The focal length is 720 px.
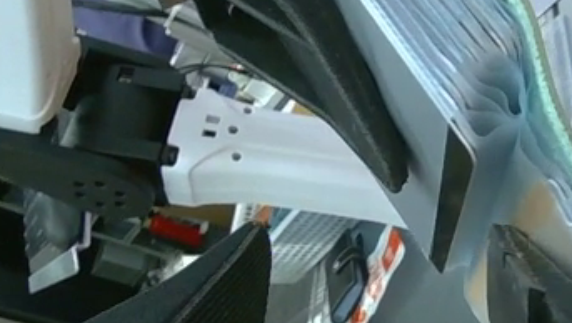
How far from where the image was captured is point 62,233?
0.662 m

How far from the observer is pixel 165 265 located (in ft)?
15.167

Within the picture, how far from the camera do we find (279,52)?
191 millimetres

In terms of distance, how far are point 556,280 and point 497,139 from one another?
0.028m

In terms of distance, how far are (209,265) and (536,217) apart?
0.187 ft

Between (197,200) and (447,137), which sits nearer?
(447,137)

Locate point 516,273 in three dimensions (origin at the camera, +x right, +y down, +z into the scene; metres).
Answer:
(0.036, 0.018, 0.108)

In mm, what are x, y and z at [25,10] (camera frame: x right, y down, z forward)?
(-117, -69, 351)

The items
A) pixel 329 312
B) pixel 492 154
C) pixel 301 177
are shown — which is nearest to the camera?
pixel 492 154

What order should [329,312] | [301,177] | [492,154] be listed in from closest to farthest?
[492,154] < [301,177] < [329,312]

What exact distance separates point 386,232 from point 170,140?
0.472 metres

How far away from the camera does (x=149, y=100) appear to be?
460 millimetres

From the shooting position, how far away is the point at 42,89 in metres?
0.402

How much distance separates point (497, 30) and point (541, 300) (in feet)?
0.156

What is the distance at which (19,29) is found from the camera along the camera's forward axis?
1.186ft

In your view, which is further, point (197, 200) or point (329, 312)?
point (329, 312)

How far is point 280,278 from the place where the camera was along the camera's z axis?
1060 millimetres

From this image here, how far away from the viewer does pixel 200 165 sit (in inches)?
17.45

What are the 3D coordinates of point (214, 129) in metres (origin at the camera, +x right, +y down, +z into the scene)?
(-0.041, -0.020, 0.453)

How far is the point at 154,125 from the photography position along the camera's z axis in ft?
1.493

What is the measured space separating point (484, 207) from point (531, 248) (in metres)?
0.020

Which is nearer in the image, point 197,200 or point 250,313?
point 250,313

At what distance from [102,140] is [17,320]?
13.324 ft
